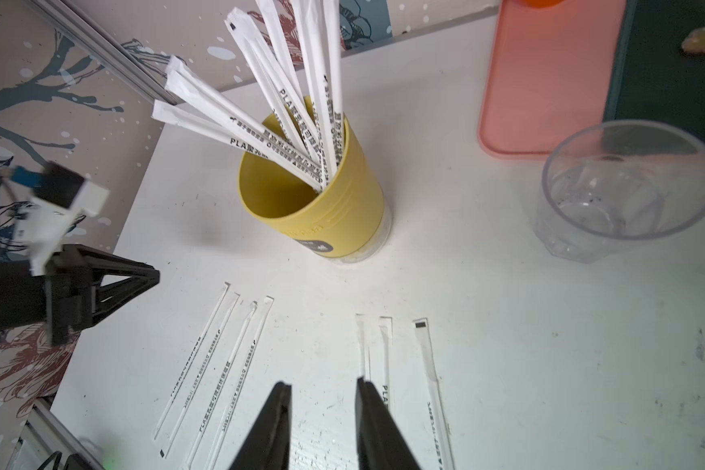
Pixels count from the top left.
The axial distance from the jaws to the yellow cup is 0.161m.
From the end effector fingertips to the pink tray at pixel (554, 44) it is 0.437m.
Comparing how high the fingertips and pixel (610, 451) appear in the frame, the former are higher.
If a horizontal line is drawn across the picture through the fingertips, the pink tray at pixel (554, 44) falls above it.
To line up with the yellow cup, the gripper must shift right.
